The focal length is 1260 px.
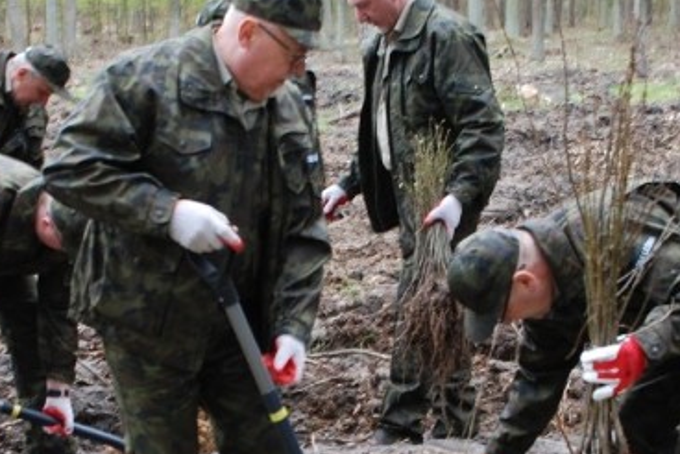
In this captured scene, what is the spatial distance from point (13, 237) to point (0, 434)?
59.6 inches

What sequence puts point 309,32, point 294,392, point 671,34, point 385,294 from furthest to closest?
point 671,34 > point 385,294 > point 294,392 > point 309,32

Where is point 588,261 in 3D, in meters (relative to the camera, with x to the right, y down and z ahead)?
(0.63, 0.09, 3.17)

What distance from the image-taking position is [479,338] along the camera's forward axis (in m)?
3.27

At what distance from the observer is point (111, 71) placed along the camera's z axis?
3.46 metres

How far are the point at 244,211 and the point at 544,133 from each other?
32.1ft

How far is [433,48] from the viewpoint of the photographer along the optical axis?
17.3ft

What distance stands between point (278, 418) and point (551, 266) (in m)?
0.91

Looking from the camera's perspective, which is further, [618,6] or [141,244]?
[618,6]

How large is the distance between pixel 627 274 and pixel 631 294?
57 mm

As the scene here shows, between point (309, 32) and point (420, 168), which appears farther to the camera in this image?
point (420, 168)

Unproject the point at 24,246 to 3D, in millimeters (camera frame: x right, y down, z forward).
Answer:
(-1222, 78, 4914)

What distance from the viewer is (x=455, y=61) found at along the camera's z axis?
525cm

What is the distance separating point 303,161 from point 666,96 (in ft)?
41.7

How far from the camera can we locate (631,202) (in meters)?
3.41

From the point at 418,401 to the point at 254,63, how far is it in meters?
2.55

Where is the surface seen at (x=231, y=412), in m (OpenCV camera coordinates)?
(-0.32, 0.56, 3.75)

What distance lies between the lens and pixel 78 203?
340 cm

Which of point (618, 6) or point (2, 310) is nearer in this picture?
point (2, 310)

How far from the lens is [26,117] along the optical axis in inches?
247

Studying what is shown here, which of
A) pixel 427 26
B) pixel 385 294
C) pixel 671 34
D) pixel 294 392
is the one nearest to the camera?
pixel 427 26

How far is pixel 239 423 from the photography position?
148 inches

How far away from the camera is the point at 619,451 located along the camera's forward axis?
3154mm
